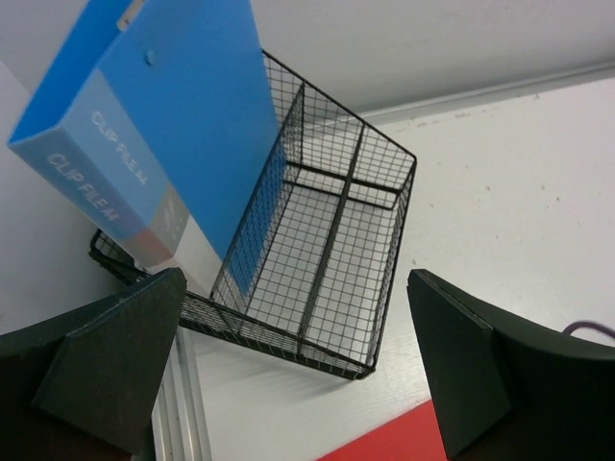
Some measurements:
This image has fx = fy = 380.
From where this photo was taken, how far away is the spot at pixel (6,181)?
0.380m
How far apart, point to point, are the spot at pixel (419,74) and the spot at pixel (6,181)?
0.606m
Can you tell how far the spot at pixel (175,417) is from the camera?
0.429m
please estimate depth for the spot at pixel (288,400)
0.433m
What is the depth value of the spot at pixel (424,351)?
0.130m
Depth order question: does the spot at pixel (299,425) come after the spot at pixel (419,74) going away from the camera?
nope
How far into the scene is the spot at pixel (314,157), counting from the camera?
0.588m
